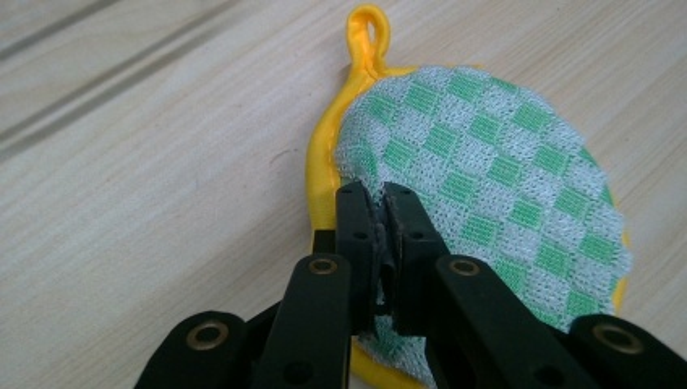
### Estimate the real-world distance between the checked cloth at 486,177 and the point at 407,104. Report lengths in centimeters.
3.7

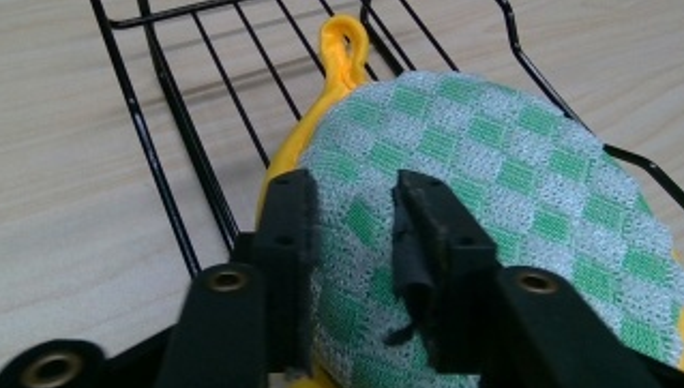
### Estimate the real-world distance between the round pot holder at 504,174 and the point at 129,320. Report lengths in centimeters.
12.7

